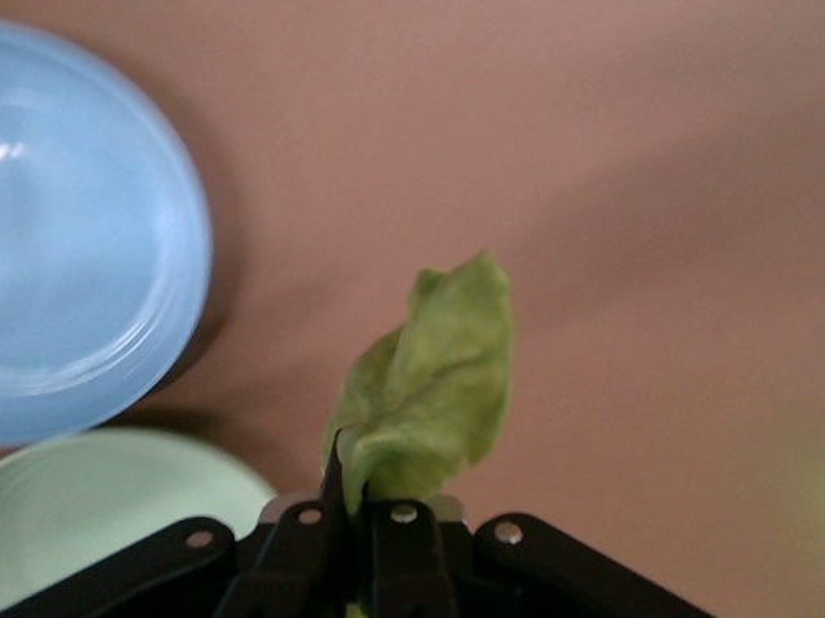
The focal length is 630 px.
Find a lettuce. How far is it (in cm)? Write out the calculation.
Position in the image: (436, 384)
Endpoints: (346, 511), (509, 287)
Apparent span = sqrt((509 - 346)**2 + (511 - 287)**2) = 277 px
Actual span ~ 6.5 cm
Depth = focal length * actual span / apparent span = 630 * 6.5 / 277 = 14.8 cm
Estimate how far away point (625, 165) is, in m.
0.339
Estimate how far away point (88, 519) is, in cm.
33.1
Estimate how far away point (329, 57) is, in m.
0.305
